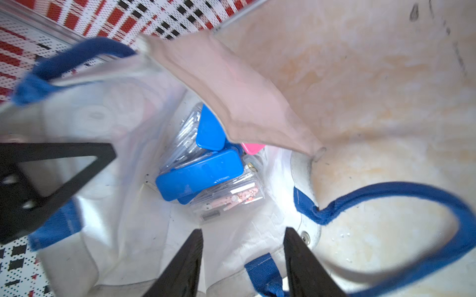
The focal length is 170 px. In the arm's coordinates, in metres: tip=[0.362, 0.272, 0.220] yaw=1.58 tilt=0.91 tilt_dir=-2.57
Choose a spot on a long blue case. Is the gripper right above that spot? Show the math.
Long blue case: at (201, 175)
Spot straight below the gripper: (314, 213)
Error right in the picture ~ -0.157 m
Error up in the picture ~ 0.056 m
Picture right, in the arm's axes = (cos(yaw), sin(yaw)) = (cos(1.58), sin(1.58)) = (-0.009, 1.000)
Picture up, in the arm's axes = (-sin(yaw), cos(yaw)) = (-1.000, -0.009)
Move = error right * picture right + error up * picture up = -0.157 * (-0.009, 1.000) + 0.056 * (-1.000, -0.009) = (-0.055, -0.158) m
New position = tip + move = (0.362, 0.272) + (-0.055, -0.158) = (0.307, 0.114) m
Length of the move = sqrt((-0.055)**2 + (-0.158)**2) = 0.167 m
Lined up (within 0.02 m)? 0.167 >= 0.02, so no
